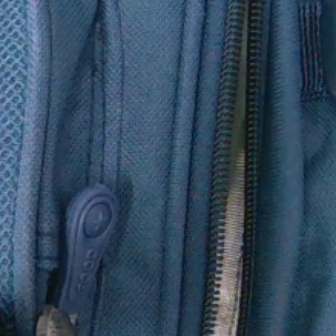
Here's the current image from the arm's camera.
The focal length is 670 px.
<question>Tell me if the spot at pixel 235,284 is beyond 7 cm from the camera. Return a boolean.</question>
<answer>true</answer>
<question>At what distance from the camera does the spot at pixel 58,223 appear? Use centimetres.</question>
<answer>13.6 cm.</answer>
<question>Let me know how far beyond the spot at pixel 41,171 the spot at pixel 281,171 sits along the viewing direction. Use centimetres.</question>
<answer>Something like 3.5 cm.</answer>
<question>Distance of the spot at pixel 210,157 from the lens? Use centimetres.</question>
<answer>Close to 15.7 cm.</answer>
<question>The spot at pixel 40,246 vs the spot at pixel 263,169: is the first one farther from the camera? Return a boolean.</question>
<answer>false</answer>
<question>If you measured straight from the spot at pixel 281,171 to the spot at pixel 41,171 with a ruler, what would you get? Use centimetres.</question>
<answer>Looks like 6.2 cm.</answer>
